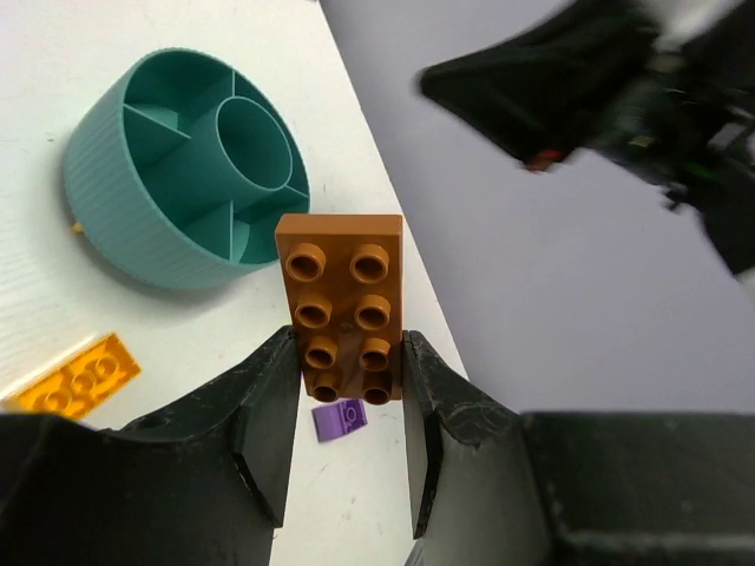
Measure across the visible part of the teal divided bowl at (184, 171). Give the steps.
Real span: about 14.3 cm
Edges: (103, 95), (270, 262)
Span in the image = sqrt((270 - 103)^2 + (262 - 95)^2) = 236 px
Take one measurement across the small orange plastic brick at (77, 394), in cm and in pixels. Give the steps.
Real span: about 3.1 cm
Edges: (60, 367), (88, 411)
Span in the image = sqrt((88 - 60)^2 + (411 - 367)^2) = 52 px
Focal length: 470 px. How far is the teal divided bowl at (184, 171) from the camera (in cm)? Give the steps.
Distance from the camera = focal length * real span / span in the image = 470 * 14.3 / 236 = 28.5 cm
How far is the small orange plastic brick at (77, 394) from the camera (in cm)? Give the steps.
Distance from the camera = focal length * real span / span in the image = 470 * 3.1 / 52 = 28.0 cm
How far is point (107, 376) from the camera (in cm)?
27.9
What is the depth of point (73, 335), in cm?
28.7
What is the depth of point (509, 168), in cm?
66.0
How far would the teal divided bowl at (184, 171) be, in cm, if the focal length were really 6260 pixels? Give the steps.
Distance from the camera = focal length * real span / span in the image = 6260 * 14.3 / 236 = 379.3 cm
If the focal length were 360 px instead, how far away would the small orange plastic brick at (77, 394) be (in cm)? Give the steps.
Distance from the camera = focal length * real span / span in the image = 360 * 3.1 / 52 = 21.5 cm
